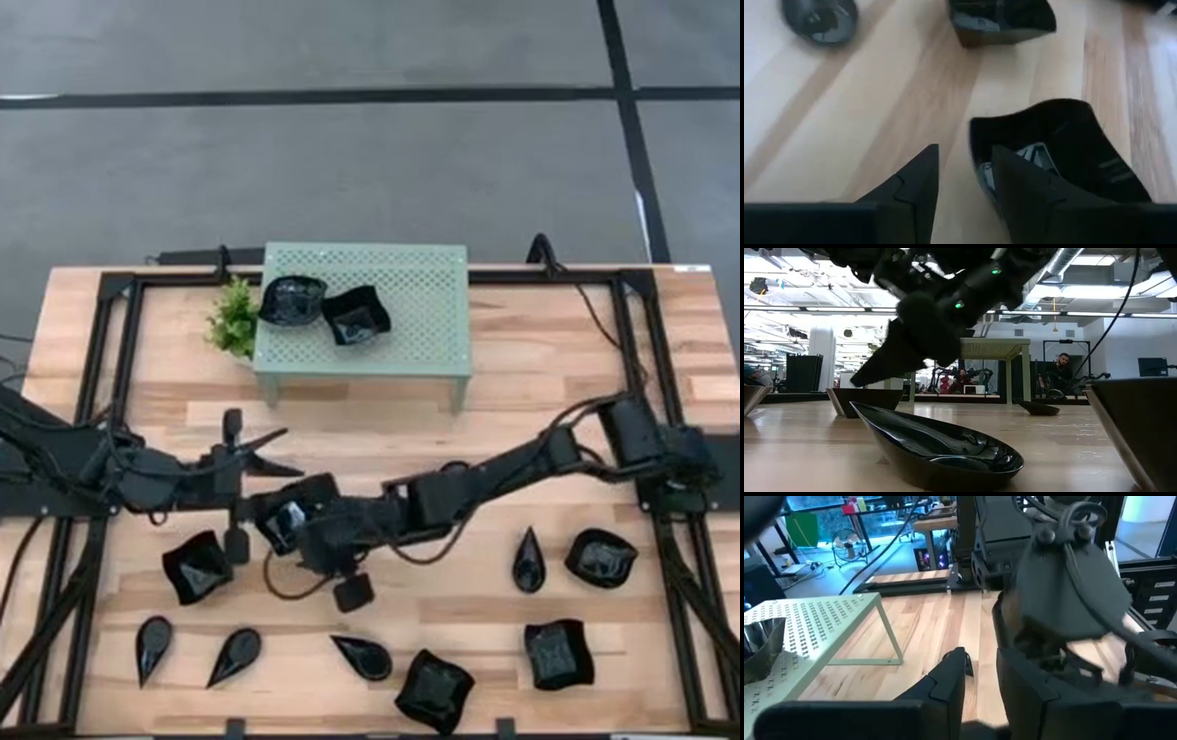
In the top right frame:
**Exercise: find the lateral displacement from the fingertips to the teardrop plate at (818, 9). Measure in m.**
Left 0.100 metres

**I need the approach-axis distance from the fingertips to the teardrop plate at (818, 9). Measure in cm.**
9.0 centimetres

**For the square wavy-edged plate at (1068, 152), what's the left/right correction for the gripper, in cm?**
Right 6.5 centimetres

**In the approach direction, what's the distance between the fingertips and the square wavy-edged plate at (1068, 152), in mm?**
31 millimetres

